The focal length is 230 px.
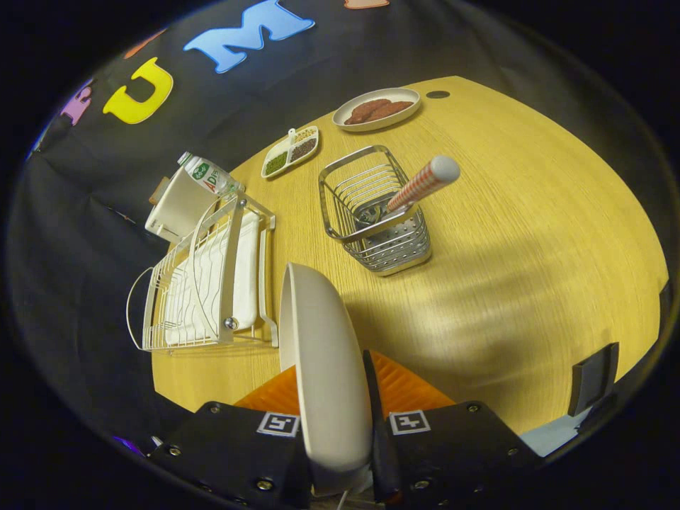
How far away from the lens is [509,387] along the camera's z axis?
12.9 cm

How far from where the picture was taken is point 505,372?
0.140 metres

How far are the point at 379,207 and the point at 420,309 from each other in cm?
13.8

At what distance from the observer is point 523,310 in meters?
0.156

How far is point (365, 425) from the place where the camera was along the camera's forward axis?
6.4 cm

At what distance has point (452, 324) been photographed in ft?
0.613

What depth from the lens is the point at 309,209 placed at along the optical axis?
360 millimetres

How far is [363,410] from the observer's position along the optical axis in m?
0.069

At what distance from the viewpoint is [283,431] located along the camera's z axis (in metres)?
0.055

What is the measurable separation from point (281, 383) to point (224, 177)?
52.9 centimetres

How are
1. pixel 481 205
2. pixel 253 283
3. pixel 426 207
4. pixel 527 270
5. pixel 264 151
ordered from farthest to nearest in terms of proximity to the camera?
1. pixel 264 151
2. pixel 253 283
3. pixel 426 207
4. pixel 481 205
5. pixel 527 270

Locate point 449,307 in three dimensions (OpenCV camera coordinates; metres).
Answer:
(0.103, 0.056, 0.196)

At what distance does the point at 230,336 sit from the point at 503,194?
0.360 m

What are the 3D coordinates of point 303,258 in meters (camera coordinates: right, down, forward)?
(-0.050, 0.005, 0.315)

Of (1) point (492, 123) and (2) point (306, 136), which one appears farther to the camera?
(2) point (306, 136)

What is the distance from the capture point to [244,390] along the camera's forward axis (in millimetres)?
264

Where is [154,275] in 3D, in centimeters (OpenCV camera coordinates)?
(-49.3, 5.6, 46.9)

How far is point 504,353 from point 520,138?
0.332 metres

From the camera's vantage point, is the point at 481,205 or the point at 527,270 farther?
the point at 481,205

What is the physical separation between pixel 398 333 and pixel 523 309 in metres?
0.126

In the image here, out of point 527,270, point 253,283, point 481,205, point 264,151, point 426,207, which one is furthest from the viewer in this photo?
point 264,151

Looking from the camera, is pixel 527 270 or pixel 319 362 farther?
pixel 527 270

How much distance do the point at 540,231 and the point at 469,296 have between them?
0.114 m
